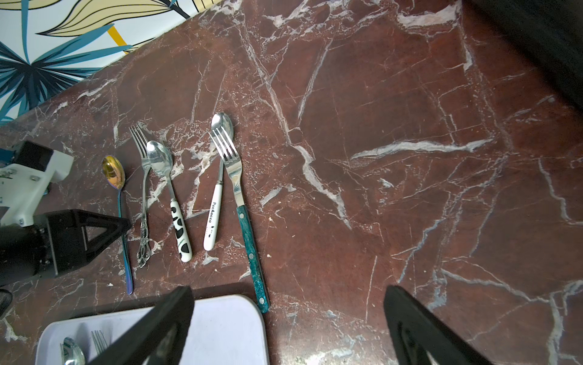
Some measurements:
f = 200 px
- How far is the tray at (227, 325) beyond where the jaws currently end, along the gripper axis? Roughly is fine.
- approximately 8cm
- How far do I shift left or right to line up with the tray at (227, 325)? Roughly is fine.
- left: 7cm
